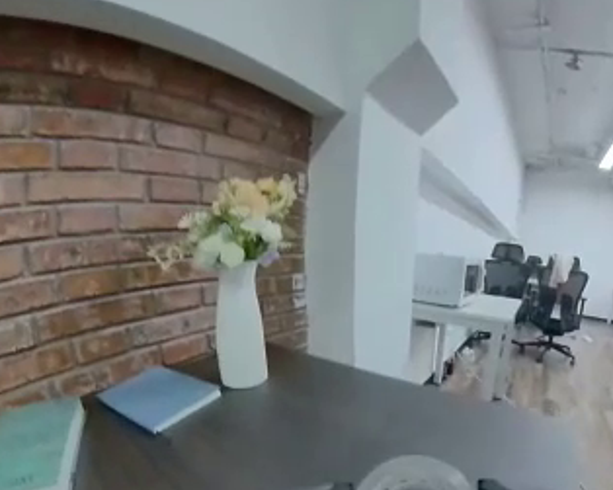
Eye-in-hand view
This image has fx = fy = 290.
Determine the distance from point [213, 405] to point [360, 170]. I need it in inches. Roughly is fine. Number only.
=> 26
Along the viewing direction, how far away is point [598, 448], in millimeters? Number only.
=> 778
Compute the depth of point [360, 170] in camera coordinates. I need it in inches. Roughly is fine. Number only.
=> 32
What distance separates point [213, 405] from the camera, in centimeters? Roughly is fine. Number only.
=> 45
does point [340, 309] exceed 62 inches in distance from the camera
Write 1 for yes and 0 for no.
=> 0
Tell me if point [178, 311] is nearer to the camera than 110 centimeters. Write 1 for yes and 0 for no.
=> 1
